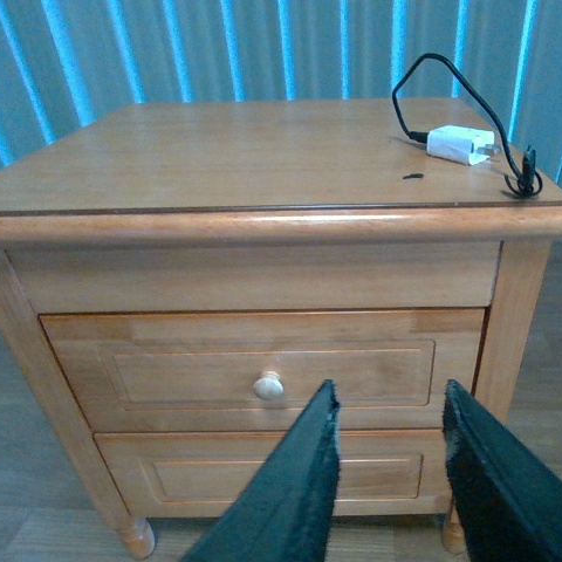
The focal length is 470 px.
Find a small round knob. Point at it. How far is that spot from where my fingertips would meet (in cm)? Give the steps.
Where the fingertips would meet: pixel (377, 391), depth ≈ 10.0 cm
Small round knob: pixel (269, 385), depth ≈ 40.2 cm
Forward = object depth − fingertip depth = 40.2 − 10.0 = 30.2 cm
Right of the fingertips ≈ -6.9 cm
Down from the fingertips ≈ 6.3 cm
Straight-line distance = √(forward² + right² + down²) = √(30.2² + (-6.9)² + 6.3²) = 31.6 cm
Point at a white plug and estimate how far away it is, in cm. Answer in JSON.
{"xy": [461, 144], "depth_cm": 39.9}
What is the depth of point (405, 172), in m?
0.39
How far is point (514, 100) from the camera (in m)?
1.38
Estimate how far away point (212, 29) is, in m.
1.15
